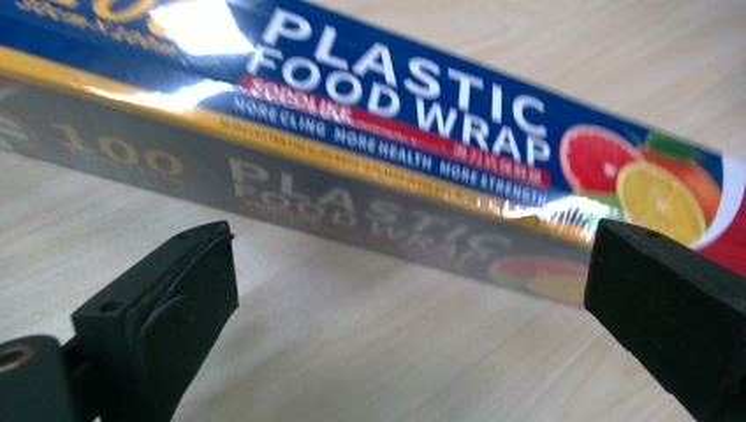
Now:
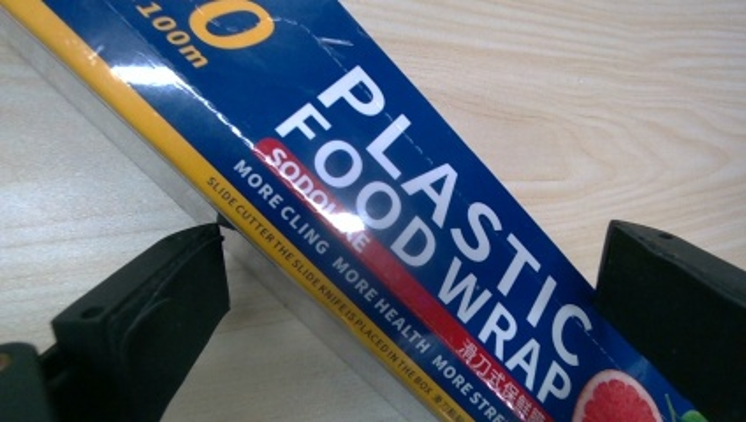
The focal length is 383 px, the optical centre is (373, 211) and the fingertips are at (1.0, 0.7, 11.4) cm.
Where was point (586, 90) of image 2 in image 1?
out of view
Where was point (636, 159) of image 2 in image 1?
[558, 2]
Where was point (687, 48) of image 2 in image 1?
out of view
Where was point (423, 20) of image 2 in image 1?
out of view
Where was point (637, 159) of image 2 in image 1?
[560, 1]
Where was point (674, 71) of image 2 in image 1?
out of view
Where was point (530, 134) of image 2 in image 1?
[464, 10]
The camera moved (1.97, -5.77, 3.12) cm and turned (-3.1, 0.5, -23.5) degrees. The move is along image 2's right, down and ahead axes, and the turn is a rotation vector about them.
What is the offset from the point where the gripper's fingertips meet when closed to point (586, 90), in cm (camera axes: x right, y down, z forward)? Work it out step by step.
In image 1: out of view, so can't triangulate
Depth by eye ≈ 19.0 cm
Right of the camera ≈ 10.7 cm
Down from the camera ≈ -6.1 cm
Offset = (right, down, depth) - fingertips = (10.7, -6.1, 19.0) - (1.0, 0.7, 11.4) = (9.7, -6.8, 7.6) cm
Between the fingers? no
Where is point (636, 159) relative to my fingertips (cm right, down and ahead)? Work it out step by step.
In image 1: (558, 2)
Lens distortion: small
With the camera's turn undone = (558, 2) rotated by (3.1, -0.5, 23.5) degrees = (632, 70)
Shift in y = 70 - 159 = -89 px
Pixels from centre = 70 - 211 = -141 px
Depth = (focal length * move down - pixels from centre * move ahead) / shift = (383 * (-5.77) - (-141) * 3.12) / (-89) = (-2209.91 - (-439.92)) / (-89) = -1769.99 / (-89) = 19.9 cm
Right of the camera = (x - centre x) * depth / focal length = (636 - 373) * 19.9 / 383 = 13.7 cm
Down from the camera = (y - centre y) * depth / focal length = (159 - 211) * 19.9 / 383 = -2.7 cm
Offset = (right, down, depth) - fingertips = (13.7, -2.7, 19.9) - (1.0, 0.7, 11.4) = (12.7, -3.4, 8.5) cm
Between the fingers? no
